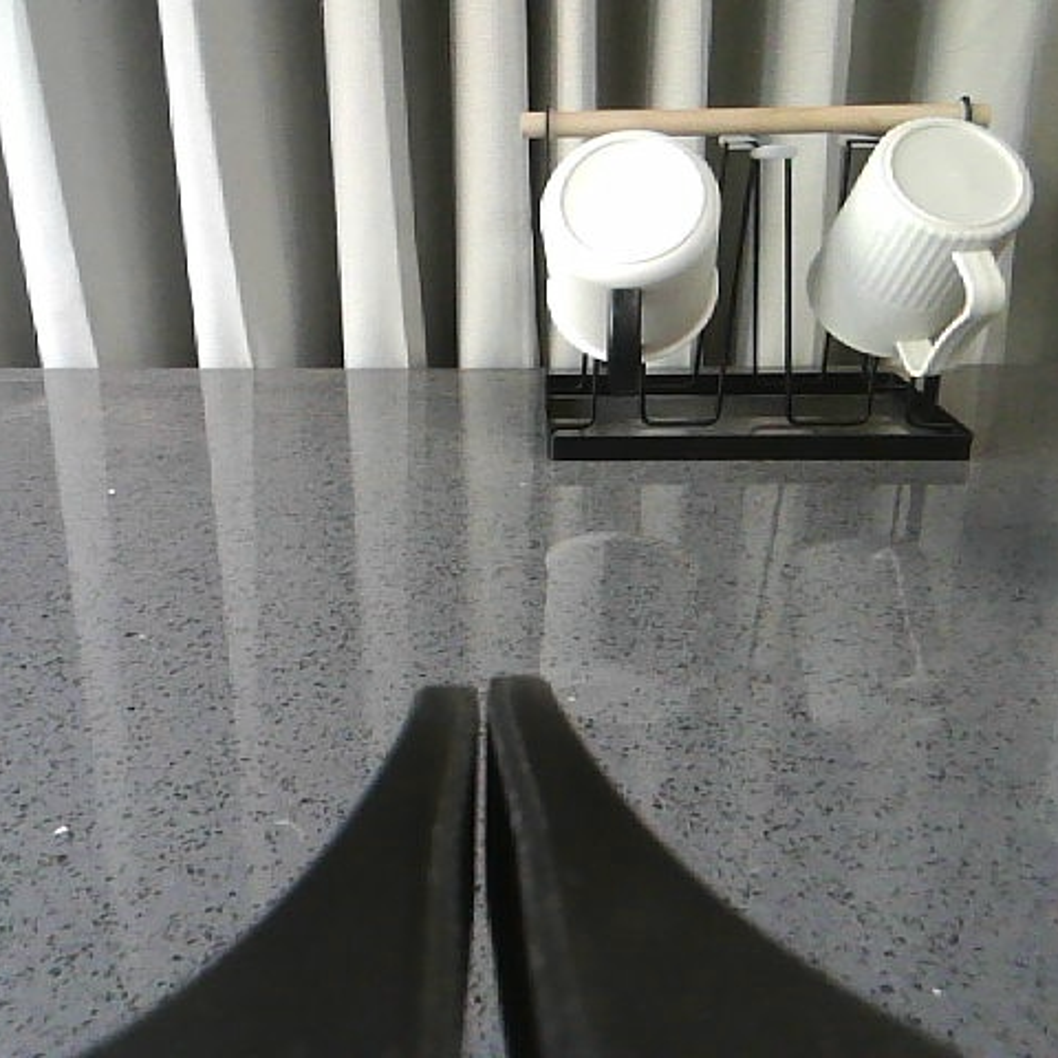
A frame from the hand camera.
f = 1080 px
### Set the gripper width for the cup seen at (x=904, y=276): how wide is it? No need to be exact. Tell me briefly.
0.08 metres

### What is the distance between the camera and the cup seen at (x=904, y=276)? No need to be exact. Tell me briefly.
0.53 metres.

